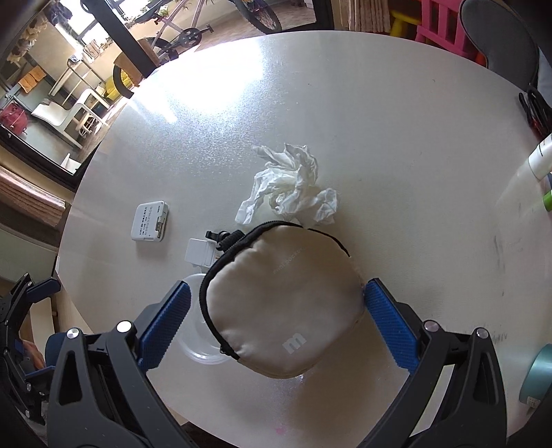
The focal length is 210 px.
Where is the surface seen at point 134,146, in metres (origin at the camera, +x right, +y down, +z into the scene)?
(-0.214, -0.116, 0.252)

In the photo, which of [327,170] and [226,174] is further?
[226,174]

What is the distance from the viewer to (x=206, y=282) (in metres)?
0.103

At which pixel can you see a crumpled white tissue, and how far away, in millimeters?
(289, 183), 124 millimeters

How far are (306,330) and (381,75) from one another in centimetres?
25.6

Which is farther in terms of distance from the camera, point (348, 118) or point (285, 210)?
point (348, 118)

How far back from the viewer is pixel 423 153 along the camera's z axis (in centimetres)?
13.7

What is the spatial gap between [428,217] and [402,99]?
5.02 inches

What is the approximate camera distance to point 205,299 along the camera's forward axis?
9.9 cm

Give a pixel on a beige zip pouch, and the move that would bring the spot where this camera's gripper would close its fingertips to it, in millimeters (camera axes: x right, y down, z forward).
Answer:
(283,303), offset (2, 2, -32)

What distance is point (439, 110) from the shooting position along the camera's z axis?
144 millimetres

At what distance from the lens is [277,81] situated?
8.17 inches

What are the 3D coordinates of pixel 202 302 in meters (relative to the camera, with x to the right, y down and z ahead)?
(-0.038, 0.040, 0.099)

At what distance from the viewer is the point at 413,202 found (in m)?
0.129

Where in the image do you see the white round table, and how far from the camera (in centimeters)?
(397,145), 14.5 centimeters

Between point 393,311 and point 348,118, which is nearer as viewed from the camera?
point 393,311

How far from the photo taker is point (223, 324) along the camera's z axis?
0.303ft

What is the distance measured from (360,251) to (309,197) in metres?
0.050

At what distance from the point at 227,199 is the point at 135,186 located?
143mm

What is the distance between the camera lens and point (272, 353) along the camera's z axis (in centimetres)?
8.6
